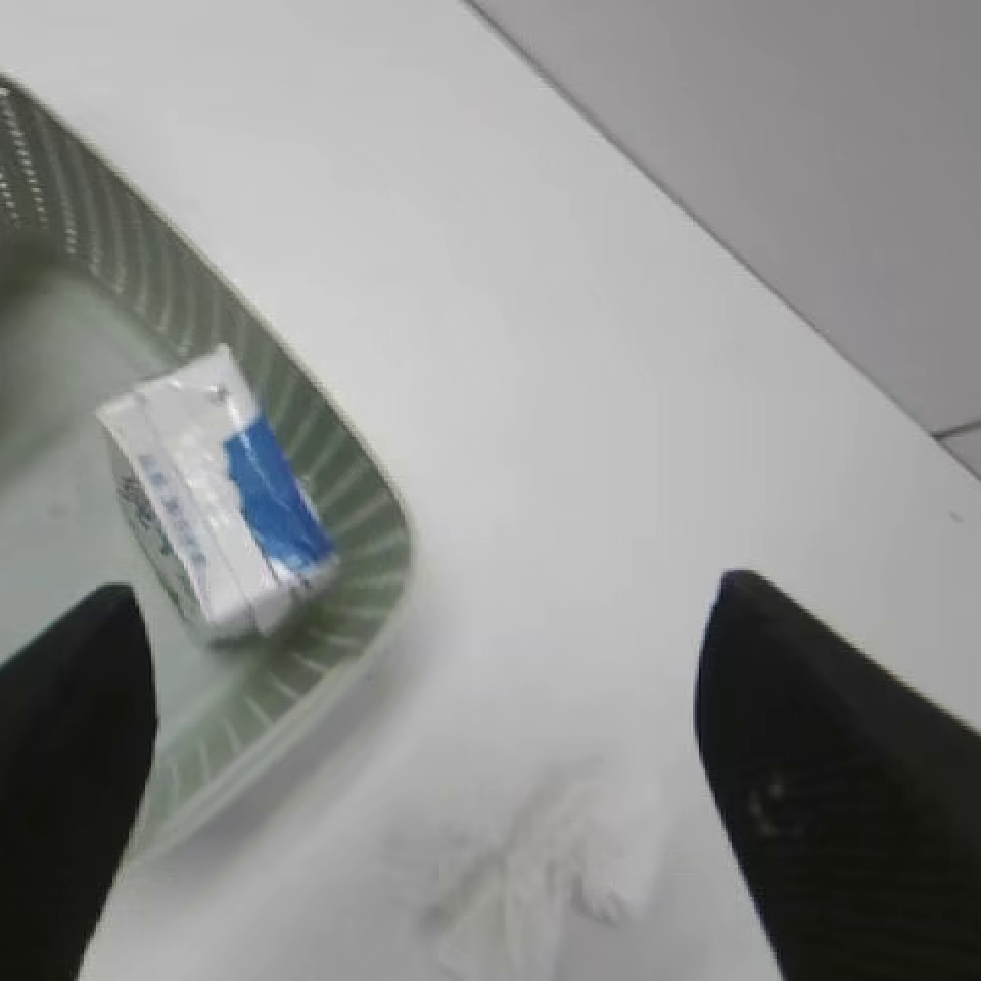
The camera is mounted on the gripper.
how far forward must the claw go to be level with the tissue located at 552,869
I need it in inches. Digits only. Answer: 6.6
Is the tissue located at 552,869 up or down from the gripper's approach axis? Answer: down
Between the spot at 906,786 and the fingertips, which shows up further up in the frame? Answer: the fingertips
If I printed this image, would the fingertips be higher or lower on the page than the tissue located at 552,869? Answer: higher
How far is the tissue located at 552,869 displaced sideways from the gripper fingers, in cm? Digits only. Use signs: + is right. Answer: 4.5
